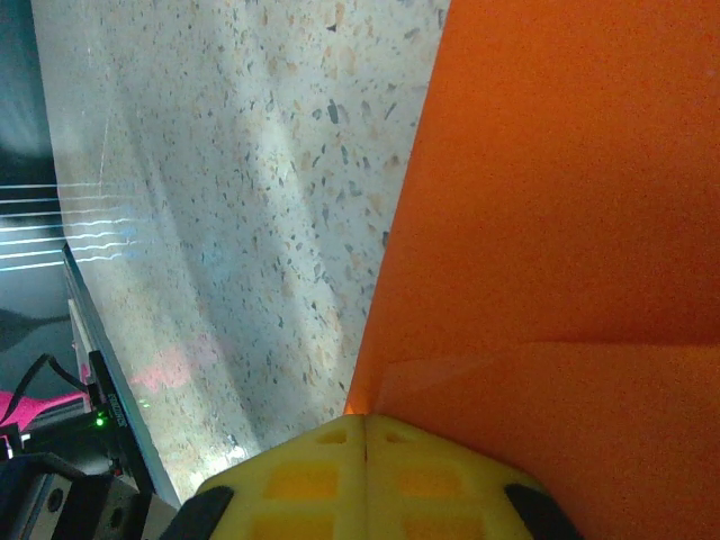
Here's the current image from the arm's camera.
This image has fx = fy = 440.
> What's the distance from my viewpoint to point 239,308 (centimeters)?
14.8cm
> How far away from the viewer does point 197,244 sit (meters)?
0.170m
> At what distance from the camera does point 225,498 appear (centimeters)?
6.0cm
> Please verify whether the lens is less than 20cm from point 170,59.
Yep
